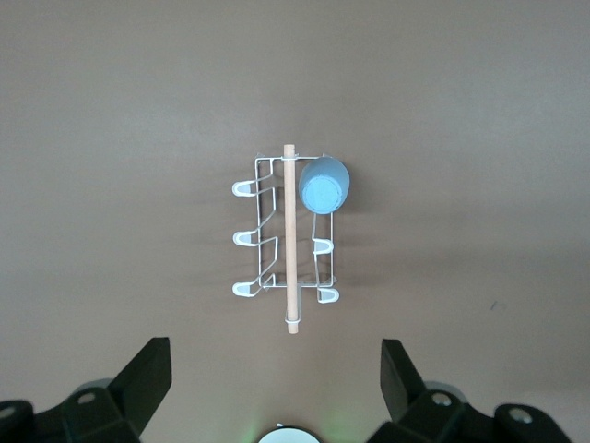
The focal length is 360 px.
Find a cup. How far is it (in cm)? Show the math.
Pixel: (324, 185)
Endpoints: (299, 185), (349, 185)
Span in pixels = 349 - 299 = 50 px
Real span ≈ 7.0 cm
Depth = focal length * real span / span in pixels = 360 * 7.0 / 50 = 50.4 cm
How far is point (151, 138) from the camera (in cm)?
62.0
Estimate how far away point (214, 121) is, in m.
0.611
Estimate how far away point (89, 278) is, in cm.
66.7
